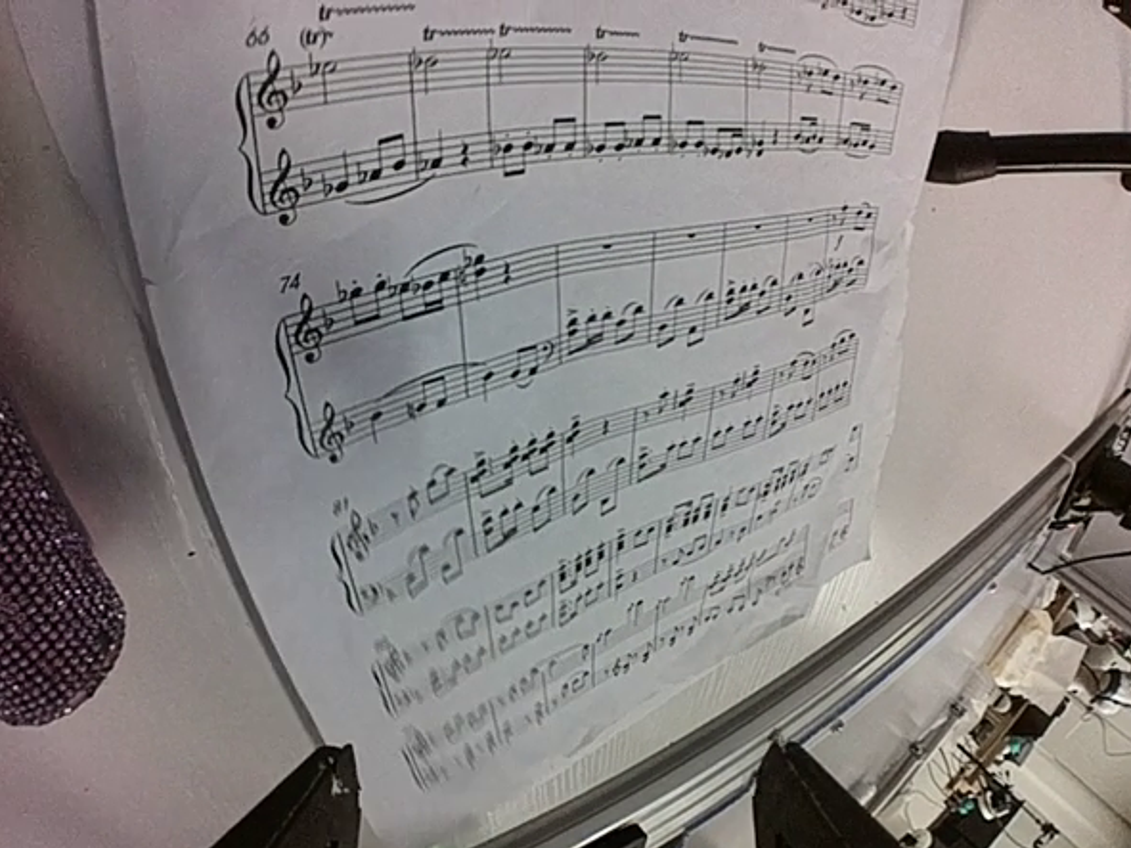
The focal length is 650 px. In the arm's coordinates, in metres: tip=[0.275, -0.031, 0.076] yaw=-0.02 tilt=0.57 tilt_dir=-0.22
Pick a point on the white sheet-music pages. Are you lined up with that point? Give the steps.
White sheet-music pages: at (578, 383)
Where the gripper would land: (387, 534)
Error right in the image ≈ 0.052 m
Error up in the image ≈ 0.025 m
Image right, in the arm's axes = (cos(yaw), sin(yaw)) = (cos(-0.02), sin(-0.02)) = (1.000, -0.020)
Image up, in the arm's axes = (-sin(yaw), cos(yaw)) = (0.020, 1.000)
Move = error right × image right + error up × image up = 0.052 × (1.000, -0.020) + 0.025 × (0.020, 1.000) = (0.052, 0.024) m
Goal = tip + move = (0.275, -0.031) + (0.052, 0.024) = (0.327, -0.007) m
Distance to move = √(0.052² + 0.024²) = 0.057 m
Lined up (within 0.02 m)? 0.057 ≥ 0.02, so no
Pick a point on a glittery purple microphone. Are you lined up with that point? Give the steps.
Glittery purple microphone: at (23, 575)
Where the gripper would land: (387, 534)
Error right in the image ≈ -0.069 m
Error up in the image ≈ 0.037 m, after correcting for the viewing angle (in raw pixels, the point is below the landing spot)
Image right, in the arm's axes = (cos(yaw), sin(yaw)) = (cos(-0.02), sin(-0.02)) = (1.000, -0.020)
Image up, in the arm's axes = (-sin(yaw), cos(yaw)) = (0.020, 1.000)
Move = error right × image right + error up × image up = -0.069 × (1.000, -0.020) + 0.037 × (0.020, 1.000) = (-0.068, 0.038) m
Goal = tip + move = (0.275, -0.031) + (-0.068, 0.038) = (0.207, 0.007) m
Distance to move = √((-0.068)² + 0.038²) = 0.078 m
Lined up (within 0.02 m)? 0.078 ≥ 0.02, so no
